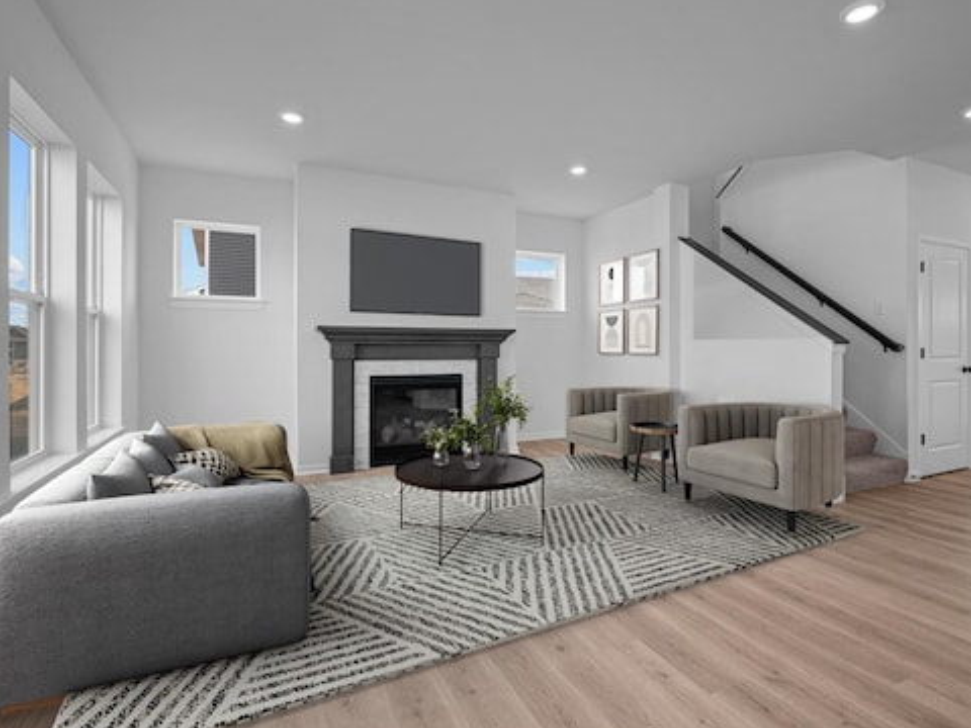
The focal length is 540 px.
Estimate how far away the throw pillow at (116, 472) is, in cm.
199.3
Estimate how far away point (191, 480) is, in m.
2.326
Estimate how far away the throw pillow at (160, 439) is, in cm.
288.9
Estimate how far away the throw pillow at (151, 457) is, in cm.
249.6
